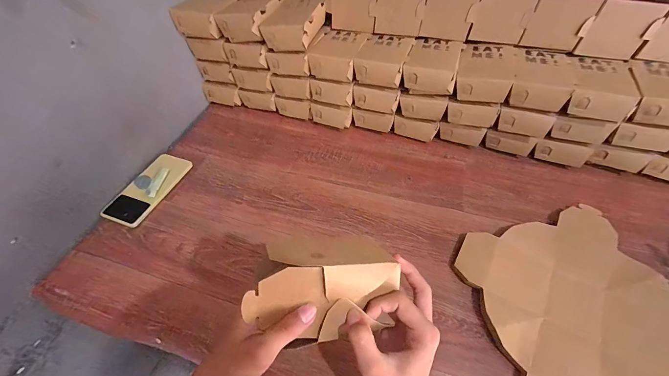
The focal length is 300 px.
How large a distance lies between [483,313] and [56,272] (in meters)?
0.636

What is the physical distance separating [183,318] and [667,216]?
2.617ft

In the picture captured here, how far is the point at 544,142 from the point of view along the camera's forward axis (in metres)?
0.554

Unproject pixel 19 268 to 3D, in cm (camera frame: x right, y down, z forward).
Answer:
(-44.6, 11.4, 41.8)

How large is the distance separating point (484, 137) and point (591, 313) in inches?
13.33

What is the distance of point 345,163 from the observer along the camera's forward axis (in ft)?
1.966

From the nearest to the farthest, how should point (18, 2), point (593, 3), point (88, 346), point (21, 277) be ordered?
1. point (18, 2)
2. point (21, 277)
3. point (593, 3)
4. point (88, 346)

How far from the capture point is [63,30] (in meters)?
0.409

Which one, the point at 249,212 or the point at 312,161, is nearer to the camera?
the point at 249,212

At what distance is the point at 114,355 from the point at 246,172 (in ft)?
1.542

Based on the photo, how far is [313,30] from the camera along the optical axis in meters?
0.555

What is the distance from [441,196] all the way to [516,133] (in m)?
0.191

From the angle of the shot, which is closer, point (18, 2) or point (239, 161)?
point (18, 2)

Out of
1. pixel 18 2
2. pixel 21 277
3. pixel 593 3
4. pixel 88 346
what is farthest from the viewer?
pixel 88 346

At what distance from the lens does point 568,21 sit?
1.684 feet

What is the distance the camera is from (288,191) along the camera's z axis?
552 mm

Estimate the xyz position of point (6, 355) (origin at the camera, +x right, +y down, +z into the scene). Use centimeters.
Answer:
(-47.5, 24.4, 42.8)

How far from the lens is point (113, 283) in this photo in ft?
1.445

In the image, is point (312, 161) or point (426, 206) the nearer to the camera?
point (426, 206)

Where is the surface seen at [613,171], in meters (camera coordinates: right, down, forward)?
(0.545, -0.033, 0.575)

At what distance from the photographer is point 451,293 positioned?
428 mm

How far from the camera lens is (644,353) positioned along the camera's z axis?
35.7 centimetres

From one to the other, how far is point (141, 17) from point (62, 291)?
476 mm
